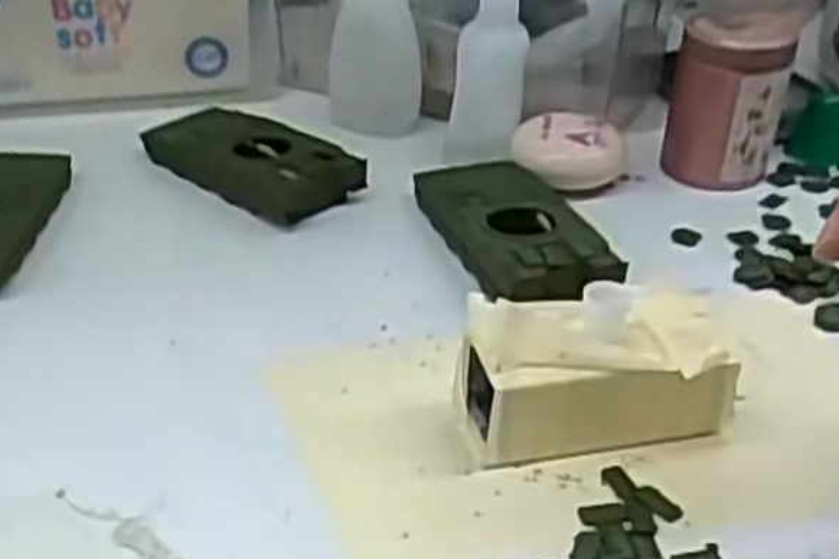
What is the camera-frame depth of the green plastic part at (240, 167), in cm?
50.7
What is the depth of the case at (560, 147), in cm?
49.9
